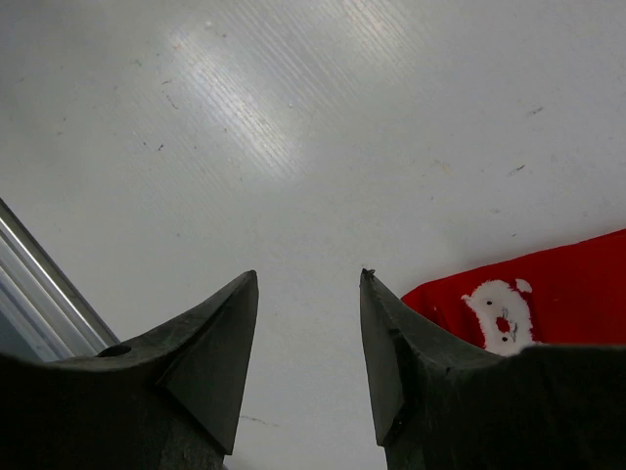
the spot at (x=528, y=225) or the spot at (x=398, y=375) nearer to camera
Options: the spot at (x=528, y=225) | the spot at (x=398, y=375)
the spot at (x=398, y=375)
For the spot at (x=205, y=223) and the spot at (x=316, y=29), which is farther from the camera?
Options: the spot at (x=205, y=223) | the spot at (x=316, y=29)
the spot at (x=205, y=223)
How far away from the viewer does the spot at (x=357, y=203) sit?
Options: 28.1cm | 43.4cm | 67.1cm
28.1cm
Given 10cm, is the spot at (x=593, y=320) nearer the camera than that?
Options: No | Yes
No
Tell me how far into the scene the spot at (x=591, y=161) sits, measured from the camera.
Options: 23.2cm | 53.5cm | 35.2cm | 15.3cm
23.2cm
